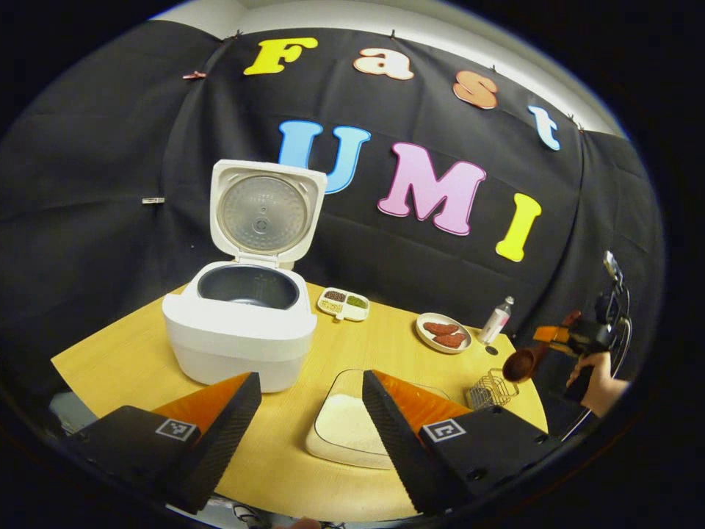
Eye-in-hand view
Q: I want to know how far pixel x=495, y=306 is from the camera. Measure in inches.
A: The camera is 35.0 in from pixel x=495, y=306.
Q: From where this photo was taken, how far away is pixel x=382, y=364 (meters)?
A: 0.525 m, roughly.
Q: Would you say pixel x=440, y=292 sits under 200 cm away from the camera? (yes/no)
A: yes
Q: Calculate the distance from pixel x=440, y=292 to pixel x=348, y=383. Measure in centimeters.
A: I get 59.6 cm.
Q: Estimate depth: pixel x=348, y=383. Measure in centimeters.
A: The depth is 42.4 cm.
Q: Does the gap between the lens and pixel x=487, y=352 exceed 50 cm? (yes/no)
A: yes
